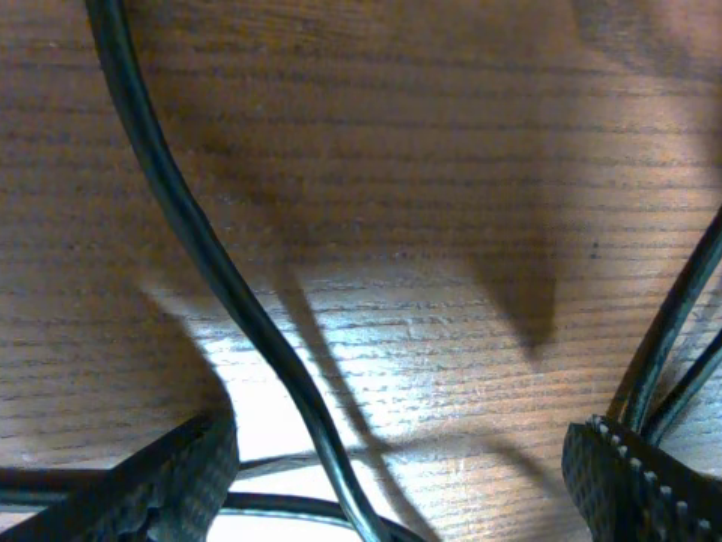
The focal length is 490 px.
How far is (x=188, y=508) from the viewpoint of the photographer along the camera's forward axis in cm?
8.6

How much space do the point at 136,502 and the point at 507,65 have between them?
0.091m

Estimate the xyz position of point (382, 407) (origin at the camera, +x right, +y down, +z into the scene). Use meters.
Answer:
(0.005, 0.029, 0.105)

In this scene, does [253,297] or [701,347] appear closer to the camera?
[253,297]

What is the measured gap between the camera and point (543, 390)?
0.114 meters

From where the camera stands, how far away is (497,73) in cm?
8.5

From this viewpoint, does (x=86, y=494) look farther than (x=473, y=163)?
No

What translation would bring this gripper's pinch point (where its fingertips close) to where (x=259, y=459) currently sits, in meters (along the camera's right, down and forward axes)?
(-0.028, 0.005, 0.008)

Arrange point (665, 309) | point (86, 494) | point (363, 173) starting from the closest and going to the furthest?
point (86, 494)
point (363, 173)
point (665, 309)

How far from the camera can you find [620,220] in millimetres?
101

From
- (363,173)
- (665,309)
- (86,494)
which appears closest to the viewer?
(86,494)

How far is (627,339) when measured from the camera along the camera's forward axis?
0.375 feet

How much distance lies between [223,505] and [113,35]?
0.287ft

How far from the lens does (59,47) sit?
7.2 centimetres

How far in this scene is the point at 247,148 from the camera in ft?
0.266

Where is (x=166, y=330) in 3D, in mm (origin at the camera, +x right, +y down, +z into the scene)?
(-34, 10, 89)

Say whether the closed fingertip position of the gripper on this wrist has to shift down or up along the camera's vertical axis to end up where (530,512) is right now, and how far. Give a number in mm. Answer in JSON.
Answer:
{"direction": "down", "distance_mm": 32}

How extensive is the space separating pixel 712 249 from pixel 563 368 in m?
0.044

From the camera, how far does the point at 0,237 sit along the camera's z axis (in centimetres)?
7.9

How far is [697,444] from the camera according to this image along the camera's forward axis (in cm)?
13.5

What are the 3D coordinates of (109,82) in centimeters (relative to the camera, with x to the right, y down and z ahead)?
(-3.6, -2.7, 7.3)

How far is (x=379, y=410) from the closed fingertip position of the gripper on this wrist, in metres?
0.011

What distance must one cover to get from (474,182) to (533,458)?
0.075 metres

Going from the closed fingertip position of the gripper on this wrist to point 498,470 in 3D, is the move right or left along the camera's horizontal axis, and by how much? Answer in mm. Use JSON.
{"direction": "right", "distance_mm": 27}

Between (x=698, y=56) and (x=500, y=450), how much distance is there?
9.7cm
